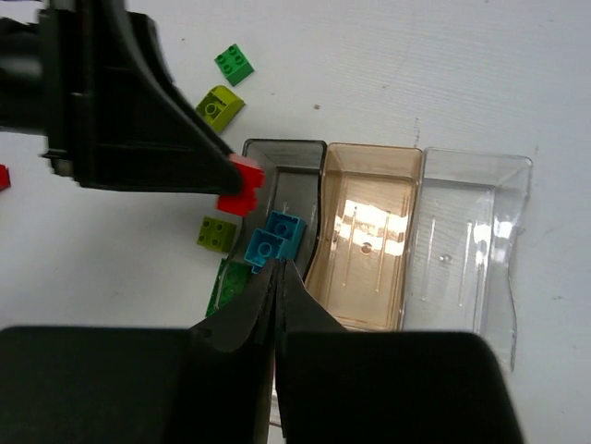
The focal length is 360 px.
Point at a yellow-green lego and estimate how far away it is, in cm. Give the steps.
Location: (220, 105)
Opposite edges: (206, 96), (233, 119)
Size in pixels = √((233 − 206)² + (119 − 96)²) = 35 px
Real size ≈ 3.9 cm
Distance = focal length × real size ÷ size in pixels = 360 × 3.9 ÷ 35 = 40.1 cm
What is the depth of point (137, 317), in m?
0.407
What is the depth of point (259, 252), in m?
0.331
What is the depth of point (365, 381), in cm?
3.1
